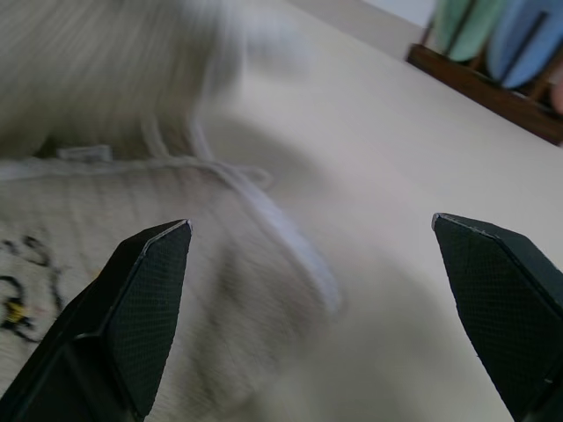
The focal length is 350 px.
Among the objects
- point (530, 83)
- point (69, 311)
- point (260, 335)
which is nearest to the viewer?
point (69, 311)

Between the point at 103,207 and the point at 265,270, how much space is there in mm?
85

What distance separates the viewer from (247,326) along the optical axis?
0.457ft

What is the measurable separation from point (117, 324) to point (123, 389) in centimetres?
1.3

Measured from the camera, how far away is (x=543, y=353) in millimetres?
61

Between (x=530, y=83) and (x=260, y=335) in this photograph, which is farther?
(x=530, y=83)

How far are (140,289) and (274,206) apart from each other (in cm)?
12.9

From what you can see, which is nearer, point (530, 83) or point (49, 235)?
point (49, 235)

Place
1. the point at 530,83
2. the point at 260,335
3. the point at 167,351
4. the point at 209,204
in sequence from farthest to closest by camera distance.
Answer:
the point at 530,83 → the point at 209,204 → the point at 260,335 → the point at 167,351

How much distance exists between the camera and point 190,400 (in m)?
0.115

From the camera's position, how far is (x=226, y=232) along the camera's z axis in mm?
173

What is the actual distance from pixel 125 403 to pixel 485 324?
0.254 feet

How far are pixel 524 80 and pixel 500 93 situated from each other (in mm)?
23

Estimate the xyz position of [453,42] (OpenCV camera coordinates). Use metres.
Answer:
(0.201, -0.192, 0.391)

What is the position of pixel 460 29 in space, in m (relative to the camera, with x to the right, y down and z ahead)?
(0.203, -0.201, 0.380)

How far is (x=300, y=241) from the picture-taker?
0.177 m

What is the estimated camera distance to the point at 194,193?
0.186 m

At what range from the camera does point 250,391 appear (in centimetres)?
12.2

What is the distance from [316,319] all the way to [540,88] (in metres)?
0.362

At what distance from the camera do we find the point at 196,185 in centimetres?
19.1

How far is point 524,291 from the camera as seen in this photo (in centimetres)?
6.5

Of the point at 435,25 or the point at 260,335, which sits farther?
the point at 435,25

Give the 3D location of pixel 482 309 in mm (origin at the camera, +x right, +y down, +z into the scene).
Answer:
(47, 23, 78)
